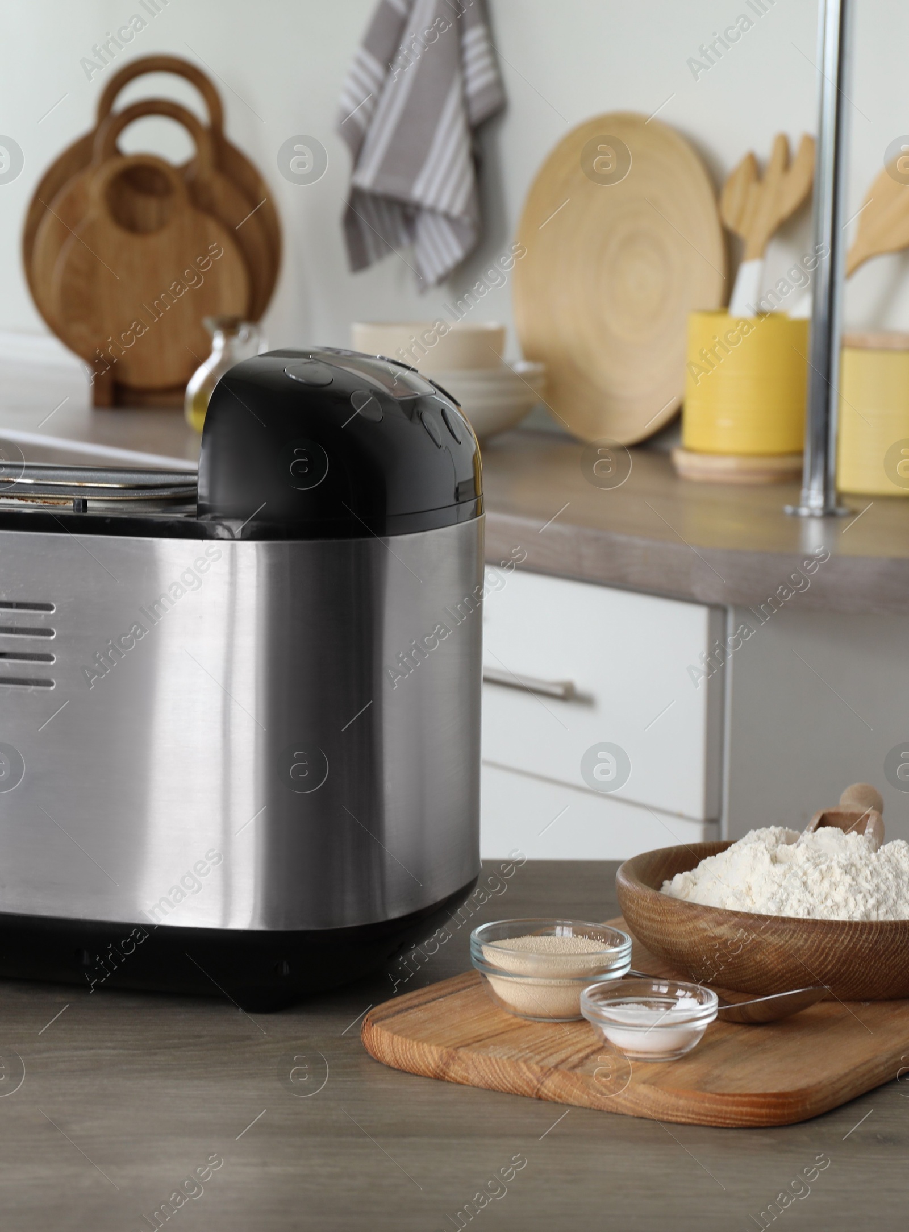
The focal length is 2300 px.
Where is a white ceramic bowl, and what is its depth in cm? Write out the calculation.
Pixel: (431, 344)
Edge pixels: (351, 337), (501, 349)
Size in the image = √((501 - 351)² + (349 - 337)²) = 150 px
Physical size ≈ 15.5 cm
Distance = focal length · physical size / size in the image = 2300 · 15.5 / 150 = 237.7 cm
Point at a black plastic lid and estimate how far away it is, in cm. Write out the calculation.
Pixel: (334, 448)
Edge pixels: (203, 439), (479, 459)
Size in the image = √((479 - 203)² + (459 - 439)²) = 277 px
Physical size ≈ 15.5 cm
Distance = focal length · physical size / size in the image = 2300 · 15.5 / 277 = 128.7 cm
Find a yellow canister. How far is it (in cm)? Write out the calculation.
Pixel: (745, 384)
Edge pixels: (739, 452), (751, 317)
Size in the image = √((751 - 739)² + (452 - 317)²) = 136 px
Physical size ≈ 12.9 cm
Distance = focal length · physical size / size in the image = 2300 · 12.9 / 136 = 218.2 cm
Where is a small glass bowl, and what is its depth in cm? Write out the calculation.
Pixel: (546, 970)
Edge pixels: (477, 970), (629, 963)
Size in the image = √((629 - 477)² + (970 - 963)²) = 152 px
Physical size ≈ 8.5 cm
Distance = focal length · physical size / size in the image = 2300 · 8.5 / 152 = 128.6 cm
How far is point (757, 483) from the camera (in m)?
2.181
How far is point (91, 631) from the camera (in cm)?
129.4
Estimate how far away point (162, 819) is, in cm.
129.6
